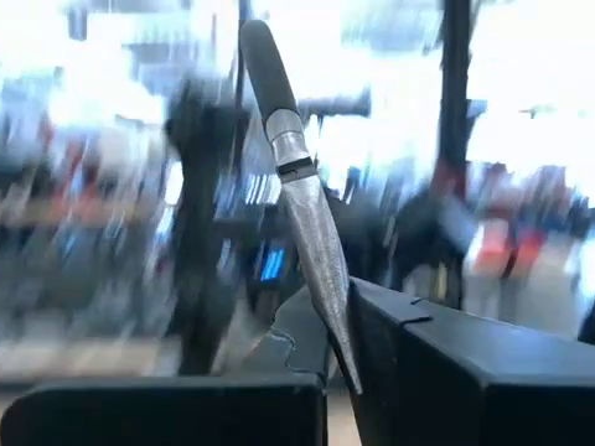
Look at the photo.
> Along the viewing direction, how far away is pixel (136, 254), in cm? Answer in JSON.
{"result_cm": 210.1}
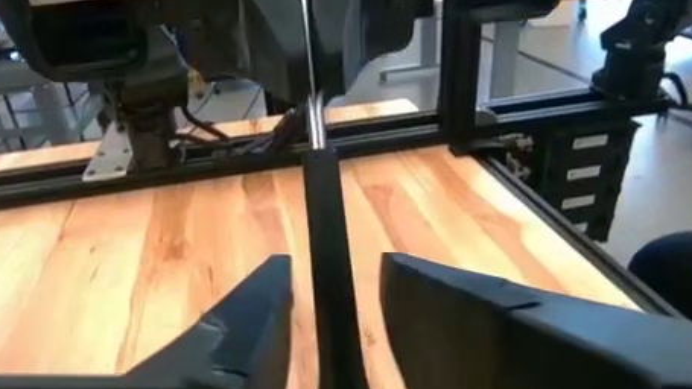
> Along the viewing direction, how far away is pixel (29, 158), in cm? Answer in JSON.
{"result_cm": 62.2}
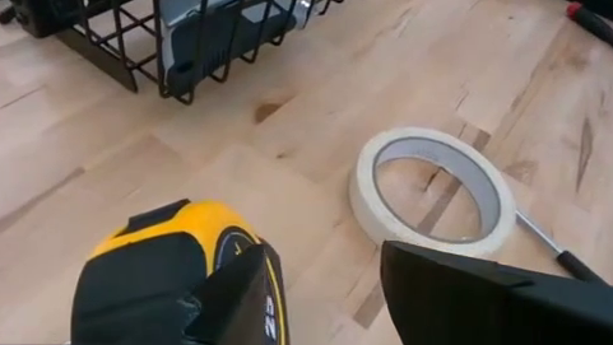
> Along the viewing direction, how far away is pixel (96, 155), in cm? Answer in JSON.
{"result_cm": 23.8}
